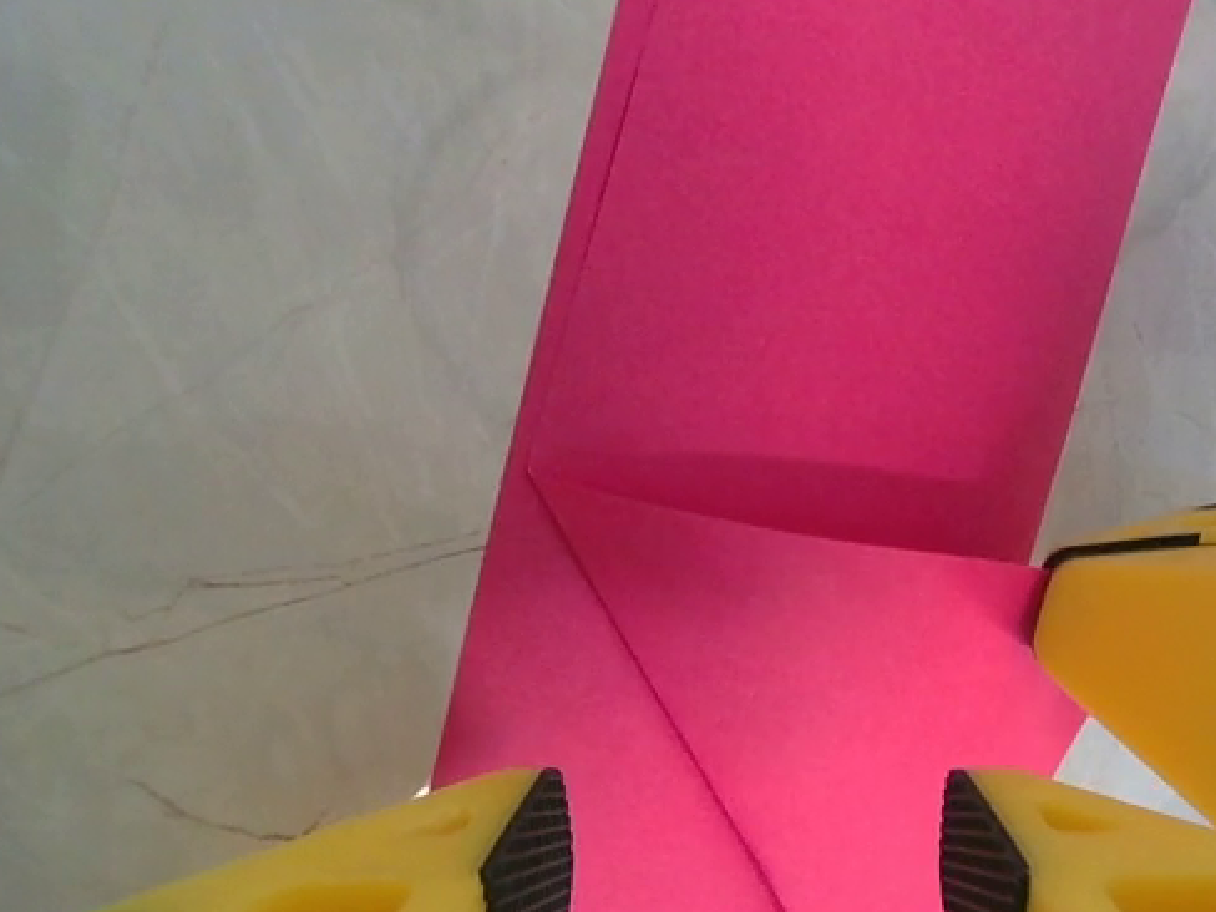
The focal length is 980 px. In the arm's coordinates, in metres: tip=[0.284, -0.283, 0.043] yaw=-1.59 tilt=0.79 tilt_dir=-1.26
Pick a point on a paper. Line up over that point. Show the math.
Paper: pixel (890, 66)
Where the gripper would land: (598, 726)
Gap right in the image: about 0.045 m
Gap up in the image: about 0.075 m
Image right, in the arm's axes = (cos(yaw), sin(yaw)) = (cos(-1.59), sin(-1.59)) = (-0.019, -1.000)
Image up, in the arm's axes = (-sin(yaw), cos(yaw)) = (1.000, -0.019)
Move = gap right * image right + gap up * image up = 0.045 * (-0.019, -1.000) + 0.075 * (1.000, -0.019) = (0.074, -0.046) m
Goal = tip + move = (0.284, -0.283) + (0.074, -0.046) = (0.358, -0.329) m
Length of the move = sqrt(0.074^2 + (-0.046)^2) = 0.087 m
Lined up to begin with (within 0.02 m)? 0.087 >= 0.02, so no
